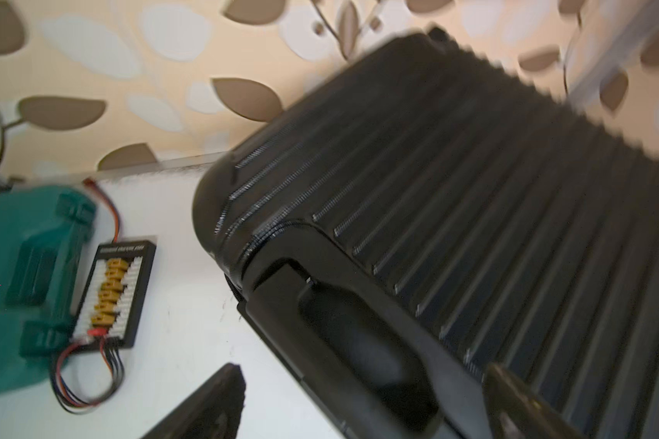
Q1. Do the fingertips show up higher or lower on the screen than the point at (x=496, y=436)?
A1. higher

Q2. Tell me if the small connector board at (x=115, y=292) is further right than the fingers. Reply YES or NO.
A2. NO

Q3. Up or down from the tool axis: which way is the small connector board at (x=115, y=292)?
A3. down

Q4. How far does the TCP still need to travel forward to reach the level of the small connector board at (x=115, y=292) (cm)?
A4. 21.0 centimetres

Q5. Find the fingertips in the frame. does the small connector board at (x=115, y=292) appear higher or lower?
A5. higher

